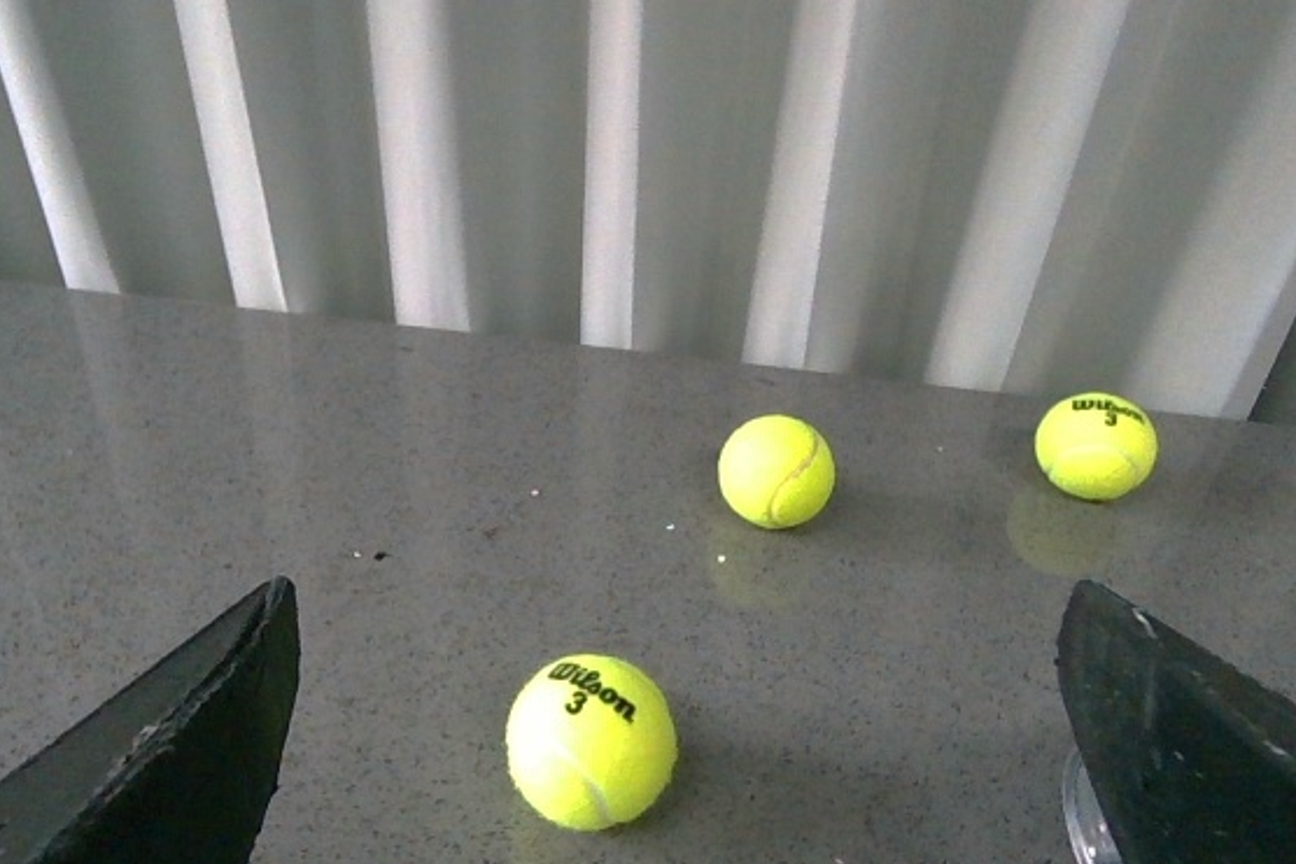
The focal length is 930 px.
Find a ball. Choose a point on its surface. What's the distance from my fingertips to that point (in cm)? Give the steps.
Where the fingertips would meet: at (668, 619), depth: about 10.2 cm
Ball: at (590, 734), depth: about 35.4 cm
Ahead = object depth - fingertip depth = 35.4 - 10.2 = 25.2 cm
Right of the fingertips: about -0.7 cm
Down from the fingertips: about 9.7 cm
Straight-line distance = sqrt(ahead^2 + right^2 + down^2) = sqrt(25.2^2 + (-0.7)^2 + 9.7^2) = 27.0 cm
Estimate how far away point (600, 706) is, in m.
0.361
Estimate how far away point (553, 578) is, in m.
0.513
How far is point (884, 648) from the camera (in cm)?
47.7
